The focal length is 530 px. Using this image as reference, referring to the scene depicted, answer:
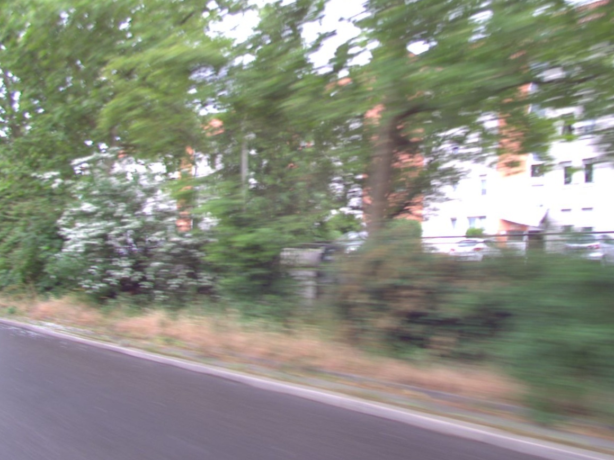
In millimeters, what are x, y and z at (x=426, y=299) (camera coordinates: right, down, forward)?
(1311, 745, 5692)

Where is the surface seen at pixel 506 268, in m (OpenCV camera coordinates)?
(2.09, 0.38, 5.37)

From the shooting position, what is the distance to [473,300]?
5.54m

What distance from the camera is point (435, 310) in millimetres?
5868

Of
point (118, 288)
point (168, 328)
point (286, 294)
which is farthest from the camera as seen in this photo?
point (118, 288)

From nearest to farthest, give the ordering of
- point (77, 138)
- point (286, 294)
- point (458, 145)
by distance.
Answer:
1. point (286, 294)
2. point (458, 145)
3. point (77, 138)

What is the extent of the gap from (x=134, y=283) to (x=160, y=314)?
0.79 metres

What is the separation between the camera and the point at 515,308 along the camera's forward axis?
485 centimetres

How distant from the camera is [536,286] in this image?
5.27 meters

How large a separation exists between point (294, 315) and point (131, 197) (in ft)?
15.3

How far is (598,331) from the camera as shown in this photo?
430cm

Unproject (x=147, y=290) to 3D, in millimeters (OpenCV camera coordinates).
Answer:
(-3174, 1189, 10777)

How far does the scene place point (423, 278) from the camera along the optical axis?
225 inches

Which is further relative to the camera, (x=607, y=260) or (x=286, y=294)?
(x=286, y=294)

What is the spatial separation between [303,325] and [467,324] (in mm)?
2885

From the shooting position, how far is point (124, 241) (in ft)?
40.3

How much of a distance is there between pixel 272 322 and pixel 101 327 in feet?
13.5

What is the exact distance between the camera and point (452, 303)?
18.4 feet

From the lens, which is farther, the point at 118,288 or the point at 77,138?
the point at 77,138

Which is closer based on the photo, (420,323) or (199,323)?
(420,323)

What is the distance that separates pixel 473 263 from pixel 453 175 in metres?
6.54

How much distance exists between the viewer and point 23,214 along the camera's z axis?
1404 centimetres

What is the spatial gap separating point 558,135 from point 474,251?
619cm
